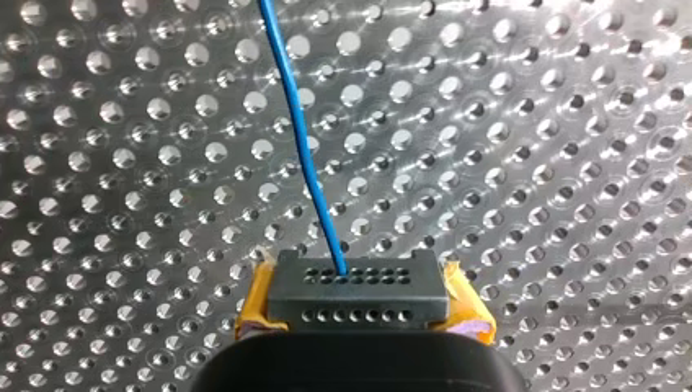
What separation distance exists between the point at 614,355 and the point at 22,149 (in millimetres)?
299

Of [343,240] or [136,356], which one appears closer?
[343,240]

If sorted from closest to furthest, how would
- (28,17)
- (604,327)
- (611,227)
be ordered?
(28,17) < (611,227) < (604,327)

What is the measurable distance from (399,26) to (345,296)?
12.3 cm

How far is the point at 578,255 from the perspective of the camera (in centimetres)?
23.2

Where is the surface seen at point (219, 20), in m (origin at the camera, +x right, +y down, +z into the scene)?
(-0.049, -0.073, 0.189)

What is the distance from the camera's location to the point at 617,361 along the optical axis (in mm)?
261

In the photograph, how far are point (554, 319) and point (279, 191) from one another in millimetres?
150

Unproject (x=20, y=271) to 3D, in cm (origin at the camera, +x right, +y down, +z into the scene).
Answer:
(-15.8, 3.0, 23.8)

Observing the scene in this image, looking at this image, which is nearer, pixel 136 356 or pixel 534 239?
pixel 534 239

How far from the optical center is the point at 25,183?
0.22 m

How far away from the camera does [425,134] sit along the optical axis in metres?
0.21

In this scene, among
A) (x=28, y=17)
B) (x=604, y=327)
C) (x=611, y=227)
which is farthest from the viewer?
(x=604, y=327)

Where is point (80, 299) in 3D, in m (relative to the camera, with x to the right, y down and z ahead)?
(-0.132, 0.045, 0.245)

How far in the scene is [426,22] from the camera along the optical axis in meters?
0.19

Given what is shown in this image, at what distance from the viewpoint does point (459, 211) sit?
0.22 meters

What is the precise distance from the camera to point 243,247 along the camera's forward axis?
0.758ft

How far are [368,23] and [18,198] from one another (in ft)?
0.56

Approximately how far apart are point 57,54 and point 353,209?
13.5 cm

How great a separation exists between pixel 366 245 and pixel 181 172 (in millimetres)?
89

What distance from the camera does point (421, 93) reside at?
0.657 feet

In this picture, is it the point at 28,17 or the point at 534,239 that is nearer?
the point at 28,17

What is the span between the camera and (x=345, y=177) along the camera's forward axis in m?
0.22
